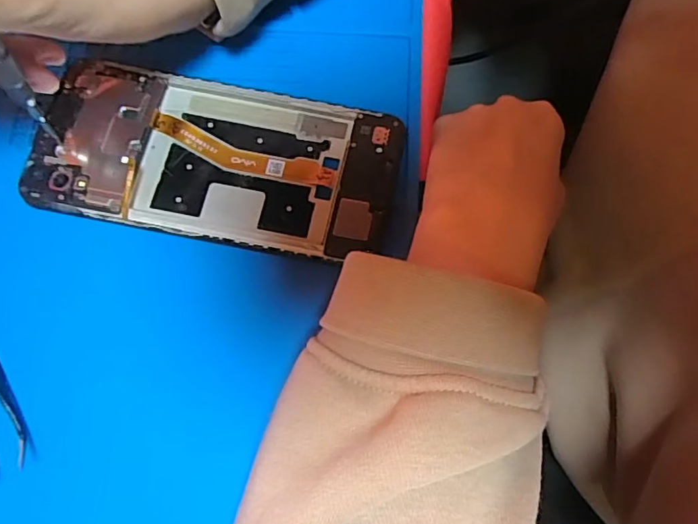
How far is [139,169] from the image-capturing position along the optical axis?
0.23 meters

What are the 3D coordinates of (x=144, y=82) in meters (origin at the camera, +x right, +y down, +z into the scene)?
(-0.089, -0.078, 0.239)

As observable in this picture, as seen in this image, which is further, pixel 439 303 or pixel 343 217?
pixel 343 217

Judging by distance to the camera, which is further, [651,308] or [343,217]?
[651,308]

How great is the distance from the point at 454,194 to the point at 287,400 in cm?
9.7

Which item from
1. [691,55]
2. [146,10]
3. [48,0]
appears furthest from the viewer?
[691,55]

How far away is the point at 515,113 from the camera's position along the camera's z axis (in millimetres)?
238

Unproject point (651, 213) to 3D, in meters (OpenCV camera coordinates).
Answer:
(0.192, -0.031, 0.307)

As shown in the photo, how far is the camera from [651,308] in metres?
0.32

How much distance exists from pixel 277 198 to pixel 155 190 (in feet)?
0.17

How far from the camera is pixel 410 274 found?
0.15 m

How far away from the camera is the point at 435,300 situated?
6.05 inches

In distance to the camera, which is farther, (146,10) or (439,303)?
(146,10)

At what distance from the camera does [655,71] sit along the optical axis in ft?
0.90

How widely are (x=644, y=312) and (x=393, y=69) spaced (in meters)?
0.23

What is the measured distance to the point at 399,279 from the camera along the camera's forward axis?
0.15 m

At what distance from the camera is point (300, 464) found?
0.486 feet

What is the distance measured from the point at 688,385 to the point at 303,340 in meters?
0.24

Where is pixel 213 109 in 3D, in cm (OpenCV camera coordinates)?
(-5.8, -6.7, 23.5)

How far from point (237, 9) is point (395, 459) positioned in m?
0.18

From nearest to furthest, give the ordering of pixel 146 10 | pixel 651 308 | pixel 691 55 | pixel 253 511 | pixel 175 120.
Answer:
pixel 253 511, pixel 146 10, pixel 175 120, pixel 691 55, pixel 651 308

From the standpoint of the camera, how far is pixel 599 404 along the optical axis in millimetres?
346

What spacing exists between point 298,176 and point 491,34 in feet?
1.22
